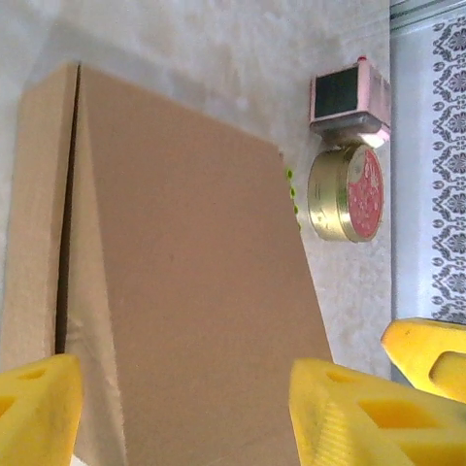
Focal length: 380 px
what side of the gripper is the round gold tin at [346, 183] on, horizontally speaking, in this image? -> right
Reply with right or left: which side of the box at [192, 310] is the round gold tin at [346, 183] on in the image? -> right
quick depth q: does the box at [192, 310] need to go farther from the cam or closer to the cam to get to the round gold tin at [346, 183]? -> farther
Image-space vertical direction needed to move the round gold tin at [346, 183] onto the box at [192, 310]: up or down? -> down
